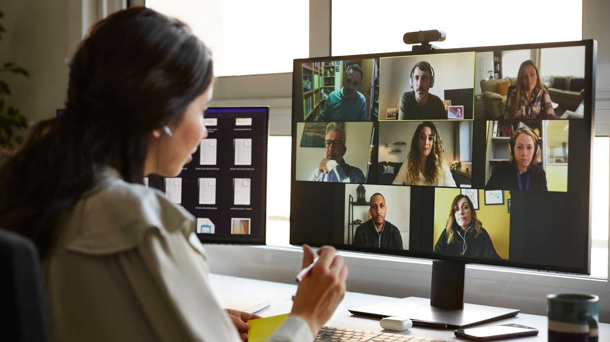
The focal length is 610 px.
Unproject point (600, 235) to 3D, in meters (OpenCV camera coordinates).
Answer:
(0.73, 0.16, 1.50)

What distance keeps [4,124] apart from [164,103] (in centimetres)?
161

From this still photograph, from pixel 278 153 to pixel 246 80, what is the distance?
10.3 inches

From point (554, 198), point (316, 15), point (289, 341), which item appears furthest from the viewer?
point (316, 15)

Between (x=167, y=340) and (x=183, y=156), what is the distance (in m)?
0.36

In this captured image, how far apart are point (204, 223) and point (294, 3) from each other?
2.72ft

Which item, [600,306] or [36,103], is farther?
[36,103]

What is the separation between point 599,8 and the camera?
4.73ft

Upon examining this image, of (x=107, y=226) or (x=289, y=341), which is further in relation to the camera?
(x=289, y=341)

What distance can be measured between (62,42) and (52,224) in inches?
70.8

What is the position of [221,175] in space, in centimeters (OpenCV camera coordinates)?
(-22, 1, 158)

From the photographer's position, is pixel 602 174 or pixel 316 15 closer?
pixel 602 174

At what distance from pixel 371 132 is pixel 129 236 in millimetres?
770

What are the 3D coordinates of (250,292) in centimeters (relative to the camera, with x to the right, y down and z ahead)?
(-15, 33, 164)

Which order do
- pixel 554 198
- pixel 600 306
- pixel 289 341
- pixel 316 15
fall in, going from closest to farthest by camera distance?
pixel 289 341 < pixel 554 198 < pixel 600 306 < pixel 316 15

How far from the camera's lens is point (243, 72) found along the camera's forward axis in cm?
212

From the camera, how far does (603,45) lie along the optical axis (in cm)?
144

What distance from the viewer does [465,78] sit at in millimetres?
1231

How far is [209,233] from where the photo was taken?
5.23ft

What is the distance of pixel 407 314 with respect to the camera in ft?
4.24

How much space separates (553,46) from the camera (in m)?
1.16

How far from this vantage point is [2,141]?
2.18m

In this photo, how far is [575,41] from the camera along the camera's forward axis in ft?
3.75
